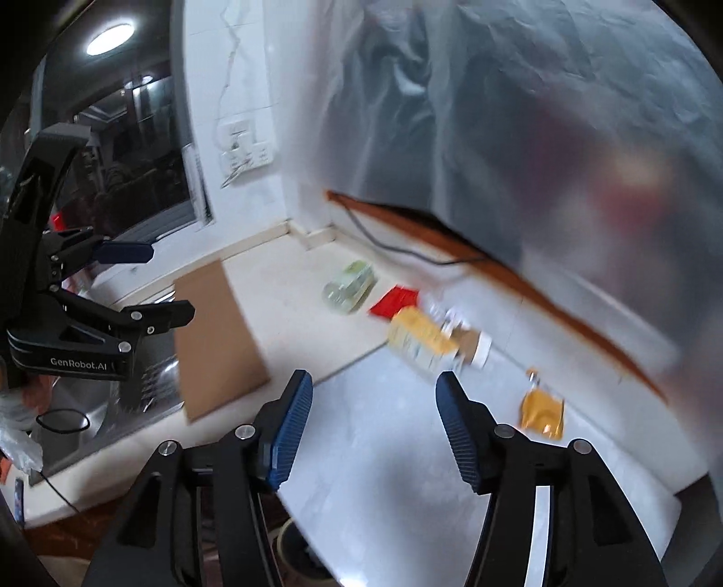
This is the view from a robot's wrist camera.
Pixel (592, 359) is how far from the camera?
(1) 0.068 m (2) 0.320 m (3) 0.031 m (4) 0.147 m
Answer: (2) 0.320 m
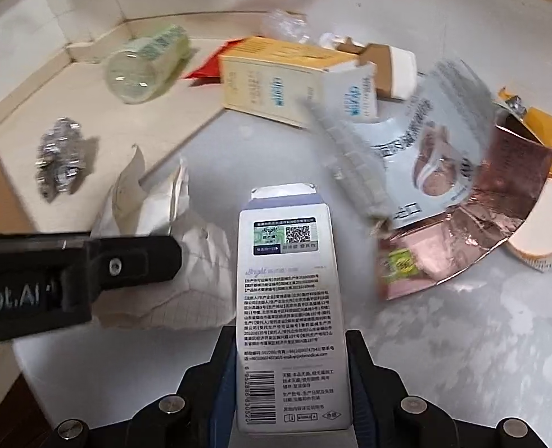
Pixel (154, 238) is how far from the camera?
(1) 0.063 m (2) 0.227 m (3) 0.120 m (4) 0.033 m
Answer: (3) 0.120 m
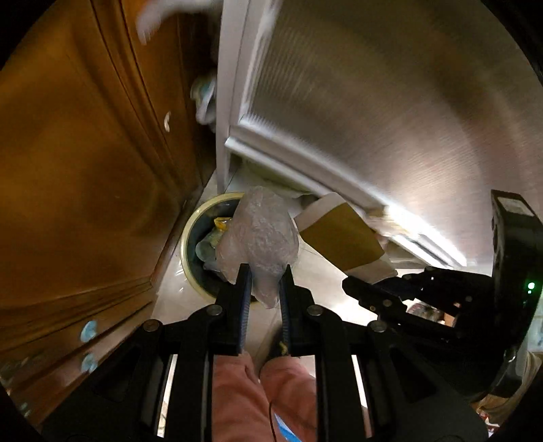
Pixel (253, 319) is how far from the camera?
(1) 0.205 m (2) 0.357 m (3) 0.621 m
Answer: (3) 0.621 m
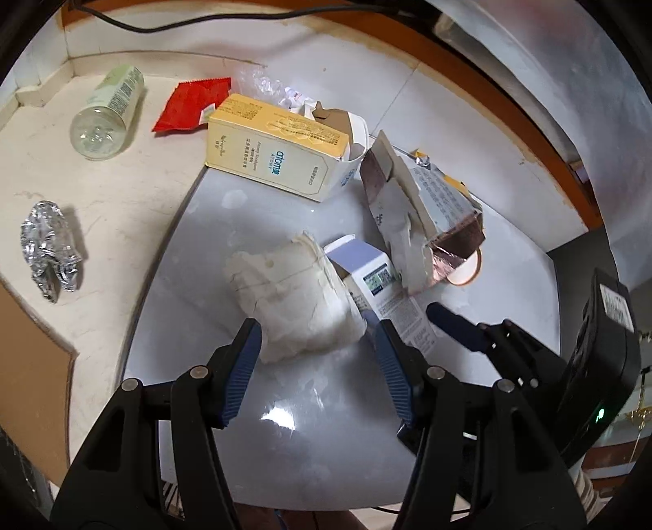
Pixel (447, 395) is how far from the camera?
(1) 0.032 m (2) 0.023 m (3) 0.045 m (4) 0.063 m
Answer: (4) 0.063 m
